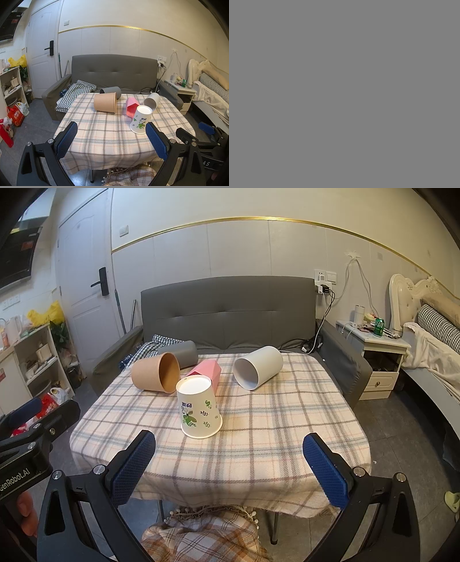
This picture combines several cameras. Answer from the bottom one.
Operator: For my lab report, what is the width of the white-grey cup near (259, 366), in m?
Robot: Around 0.067 meters
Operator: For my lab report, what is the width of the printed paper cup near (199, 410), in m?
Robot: Around 0.055 meters
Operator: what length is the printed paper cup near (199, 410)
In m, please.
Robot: Around 0.100 meters
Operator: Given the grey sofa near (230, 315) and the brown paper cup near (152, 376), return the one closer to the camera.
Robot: The brown paper cup
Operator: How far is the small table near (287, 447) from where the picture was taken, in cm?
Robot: Around 23.8 centimeters
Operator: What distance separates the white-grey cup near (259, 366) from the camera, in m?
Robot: Around 0.335 meters
